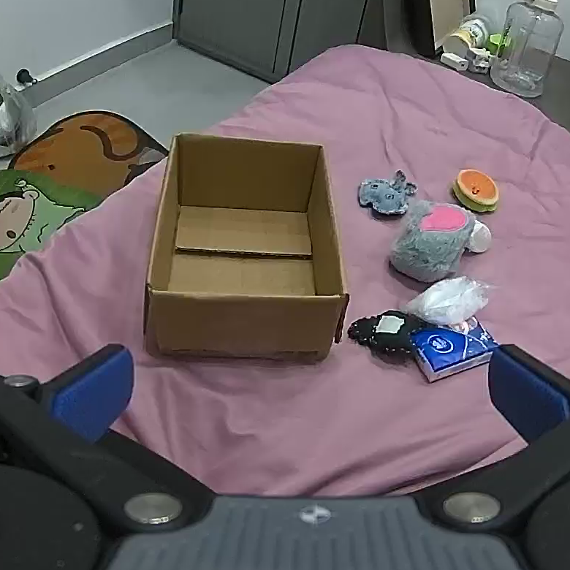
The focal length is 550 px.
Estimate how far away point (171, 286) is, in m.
0.514
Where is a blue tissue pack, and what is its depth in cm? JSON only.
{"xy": [454, 351], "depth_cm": 47.6}
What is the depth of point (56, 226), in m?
1.146
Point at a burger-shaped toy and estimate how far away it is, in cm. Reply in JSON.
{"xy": [476, 189], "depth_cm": 67.5}
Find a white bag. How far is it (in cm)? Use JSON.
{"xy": [449, 300], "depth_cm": 50.4}
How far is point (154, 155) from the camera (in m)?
1.400
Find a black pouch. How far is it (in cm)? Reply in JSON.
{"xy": [385, 335], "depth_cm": 48.9}
